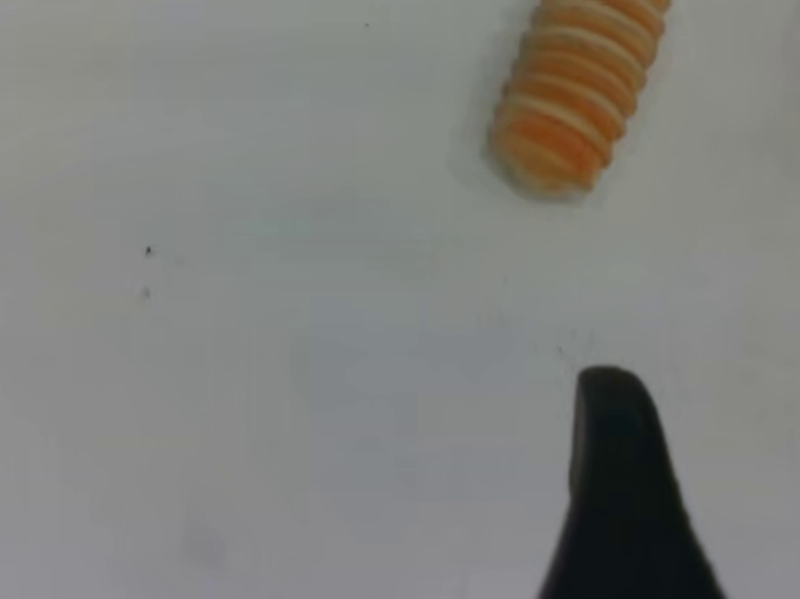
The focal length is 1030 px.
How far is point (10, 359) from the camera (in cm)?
44.8
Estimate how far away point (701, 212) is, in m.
0.506
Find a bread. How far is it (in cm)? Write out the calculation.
Pixel: (582, 63)
Edges: (519, 43), (641, 90)
Size in pixels = sqrt((641 - 519)**2 + (90 - 43)**2) = 131 px
Actual size ~ 6.4 cm
Depth = focal length * actual size / size in pixels = 1030 * 6.4 / 131 = 50.3 cm
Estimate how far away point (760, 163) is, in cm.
52.0
